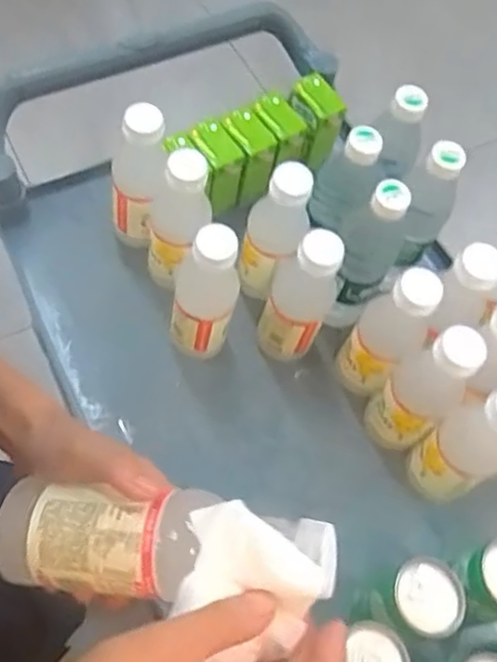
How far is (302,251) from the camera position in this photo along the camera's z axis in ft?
1.993

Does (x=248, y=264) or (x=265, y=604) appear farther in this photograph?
(x=248, y=264)

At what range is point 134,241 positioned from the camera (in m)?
0.795

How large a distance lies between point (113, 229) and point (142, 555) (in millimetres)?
509

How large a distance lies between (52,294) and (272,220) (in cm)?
27.3

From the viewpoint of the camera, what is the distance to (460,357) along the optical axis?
57.7cm

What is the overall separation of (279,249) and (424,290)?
0.174 m

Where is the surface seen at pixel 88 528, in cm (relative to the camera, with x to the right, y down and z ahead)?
(-9.3, 11.5, 39.2)

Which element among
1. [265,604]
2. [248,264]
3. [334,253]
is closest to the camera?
[265,604]

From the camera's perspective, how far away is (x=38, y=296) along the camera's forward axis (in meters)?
0.765

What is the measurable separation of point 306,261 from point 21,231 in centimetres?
39.0

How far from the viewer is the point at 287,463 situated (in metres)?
0.717

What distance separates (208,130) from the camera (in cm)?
76.0

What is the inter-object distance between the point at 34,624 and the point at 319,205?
1.595 feet

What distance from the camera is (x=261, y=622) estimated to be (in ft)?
1.150

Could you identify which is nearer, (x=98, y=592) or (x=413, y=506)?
(x=98, y=592)

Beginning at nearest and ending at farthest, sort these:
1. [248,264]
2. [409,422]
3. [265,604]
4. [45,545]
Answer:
[265,604] → [45,545] → [409,422] → [248,264]

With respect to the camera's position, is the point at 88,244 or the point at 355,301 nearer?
the point at 355,301

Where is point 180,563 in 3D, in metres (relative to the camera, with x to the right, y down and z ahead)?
(-0.040, 0.134, 0.395)

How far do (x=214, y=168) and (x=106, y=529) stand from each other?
0.469 meters

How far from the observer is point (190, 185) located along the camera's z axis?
24.69 inches

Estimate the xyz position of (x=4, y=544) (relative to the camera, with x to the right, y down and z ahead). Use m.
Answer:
(-0.153, 0.133, 0.417)

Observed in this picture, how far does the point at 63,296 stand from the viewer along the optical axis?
775 millimetres
